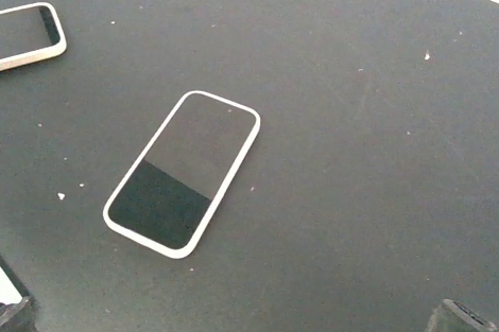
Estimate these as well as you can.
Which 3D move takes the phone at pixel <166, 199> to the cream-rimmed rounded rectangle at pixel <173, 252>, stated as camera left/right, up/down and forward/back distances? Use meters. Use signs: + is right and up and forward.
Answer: +0.008, -0.037, -0.022
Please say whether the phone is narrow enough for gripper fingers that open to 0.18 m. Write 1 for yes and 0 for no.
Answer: 1
